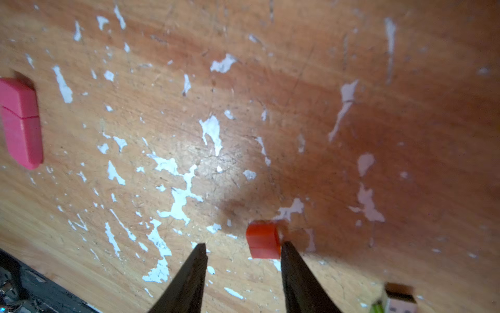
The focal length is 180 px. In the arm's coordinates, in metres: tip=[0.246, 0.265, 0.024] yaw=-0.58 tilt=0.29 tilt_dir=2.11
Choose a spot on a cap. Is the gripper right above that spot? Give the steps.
Cap: at (263, 240)
Where the gripper would land: (248, 245)
Gap right in the image ~ 0.009 m
Gap up in the image ~ 0.006 m
Image right, in the arm's axes = (cos(yaw), sin(yaw)) = (cos(-0.58), sin(-0.58)) = (0.836, -0.548)
Image up, in the arm's axes = (-sin(yaw), cos(yaw)) = (0.548, 0.836)
Move = gap right * image right + gap up * image up = 0.009 * (0.836, -0.548) + 0.006 * (0.548, 0.836) = (0.011, 0.000) m
New position = tip + move = (0.246, 0.265) + (0.011, 0.000) = (0.257, 0.265) m
Length of the move = sqrt(0.011**2 + 0.000**2) = 0.011 m
Lined up (within 0.02 m)? 0.011 < 0.02, so yes
